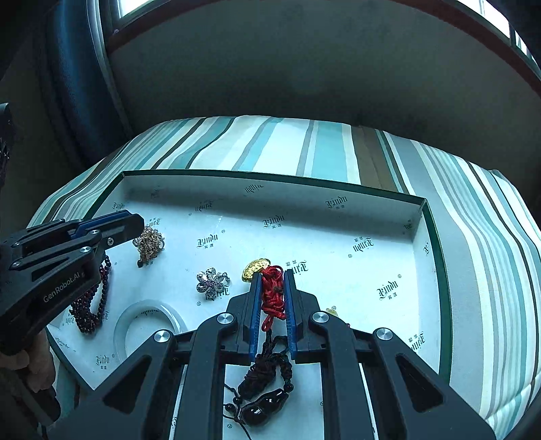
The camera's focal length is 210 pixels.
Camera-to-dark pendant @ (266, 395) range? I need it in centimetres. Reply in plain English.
About 8.8 cm.
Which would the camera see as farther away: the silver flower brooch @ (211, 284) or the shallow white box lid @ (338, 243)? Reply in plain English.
Farther: the shallow white box lid
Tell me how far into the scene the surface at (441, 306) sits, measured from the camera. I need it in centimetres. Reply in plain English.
Estimated at 9.2 cm.
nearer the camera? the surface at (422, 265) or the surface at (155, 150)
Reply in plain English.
The nearer one is the surface at (422, 265).
